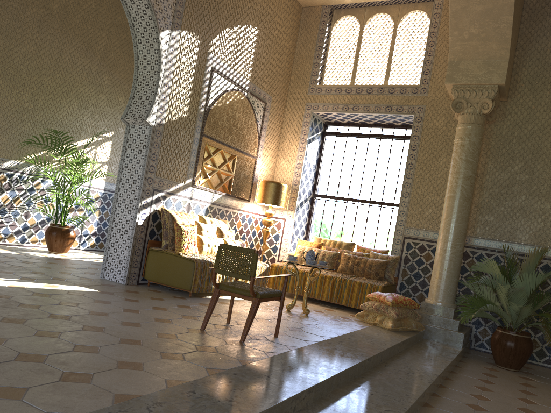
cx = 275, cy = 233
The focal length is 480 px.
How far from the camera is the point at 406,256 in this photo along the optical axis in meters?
11.6

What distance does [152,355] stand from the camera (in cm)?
491

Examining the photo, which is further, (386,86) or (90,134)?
(90,134)

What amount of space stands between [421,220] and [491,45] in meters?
4.06

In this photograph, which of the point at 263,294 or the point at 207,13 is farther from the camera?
the point at 207,13

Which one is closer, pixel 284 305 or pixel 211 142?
pixel 284 305

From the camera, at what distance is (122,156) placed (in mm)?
9428

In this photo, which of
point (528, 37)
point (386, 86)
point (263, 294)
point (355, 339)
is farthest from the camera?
point (386, 86)

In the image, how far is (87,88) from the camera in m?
13.7

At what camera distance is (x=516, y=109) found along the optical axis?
10777 mm

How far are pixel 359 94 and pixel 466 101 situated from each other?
3028mm

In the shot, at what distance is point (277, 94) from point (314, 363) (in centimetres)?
914

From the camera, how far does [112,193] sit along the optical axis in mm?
15038

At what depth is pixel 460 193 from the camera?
10.3 metres

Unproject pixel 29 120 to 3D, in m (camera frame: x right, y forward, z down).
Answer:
(-6.36, 12.31, -2.92)

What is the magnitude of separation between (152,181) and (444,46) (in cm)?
779

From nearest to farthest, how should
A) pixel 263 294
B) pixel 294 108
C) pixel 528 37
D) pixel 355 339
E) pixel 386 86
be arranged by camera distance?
pixel 263 294
pixel 355 339
pixel 528 37
pixel 386 86
pixel 294 108

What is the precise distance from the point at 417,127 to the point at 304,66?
3.76 meters

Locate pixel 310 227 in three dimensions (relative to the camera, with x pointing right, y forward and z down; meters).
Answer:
(1.04, 14.02, -0.17)

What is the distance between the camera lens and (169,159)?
383 inches

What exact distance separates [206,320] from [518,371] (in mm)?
6429

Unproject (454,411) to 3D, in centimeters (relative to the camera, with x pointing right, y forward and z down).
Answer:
(226, 600, 224)

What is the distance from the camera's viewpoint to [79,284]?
841cm
